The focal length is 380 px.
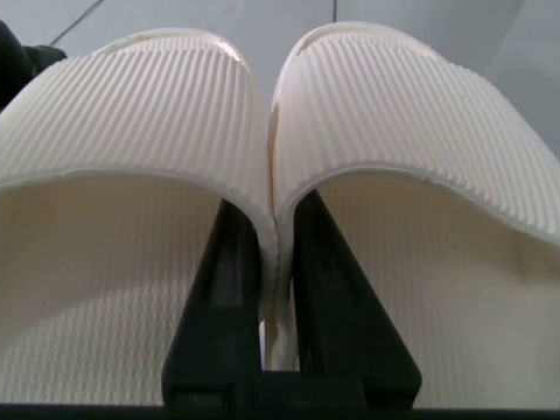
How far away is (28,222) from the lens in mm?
120

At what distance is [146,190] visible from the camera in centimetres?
13.3

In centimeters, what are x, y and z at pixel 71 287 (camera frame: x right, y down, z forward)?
(-6.9, 2.6, 11.8)

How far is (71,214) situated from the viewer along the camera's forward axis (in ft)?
0.413

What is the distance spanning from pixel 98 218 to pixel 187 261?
0.035 metres

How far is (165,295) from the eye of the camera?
0.122 metres

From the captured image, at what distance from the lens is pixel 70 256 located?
0.122 meters

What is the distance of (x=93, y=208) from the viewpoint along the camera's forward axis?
128mm

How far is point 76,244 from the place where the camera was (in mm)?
124

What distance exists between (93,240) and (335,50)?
0.355 ft

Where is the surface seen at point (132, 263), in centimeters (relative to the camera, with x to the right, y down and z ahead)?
(-5.1, 1.8, 12.5)

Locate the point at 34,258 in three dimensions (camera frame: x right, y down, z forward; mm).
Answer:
(-82, 16, 118)

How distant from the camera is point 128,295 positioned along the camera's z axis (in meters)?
0.120

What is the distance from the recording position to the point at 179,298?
0.122m
